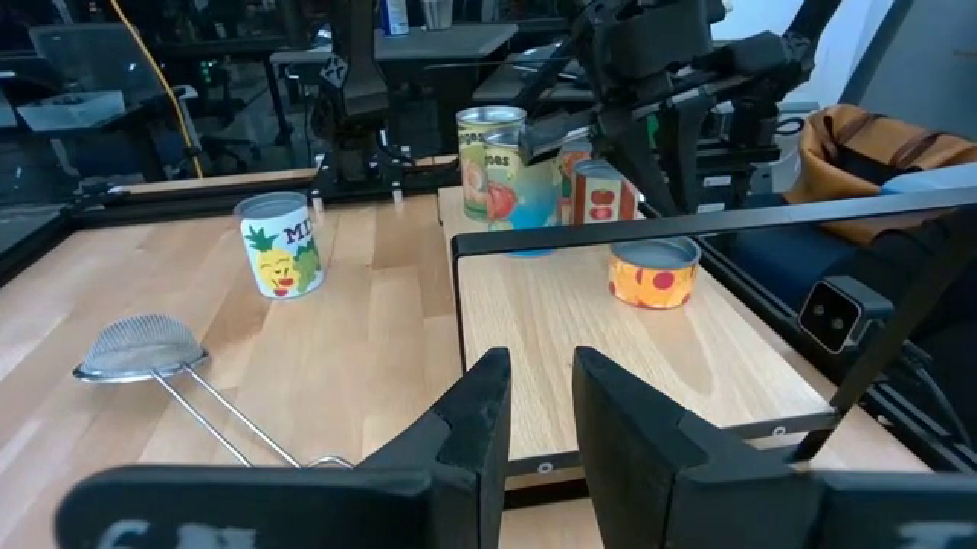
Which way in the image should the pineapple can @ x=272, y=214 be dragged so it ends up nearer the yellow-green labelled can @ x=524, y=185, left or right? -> right
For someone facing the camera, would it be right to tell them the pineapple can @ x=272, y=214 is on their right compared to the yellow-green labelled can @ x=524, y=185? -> yes
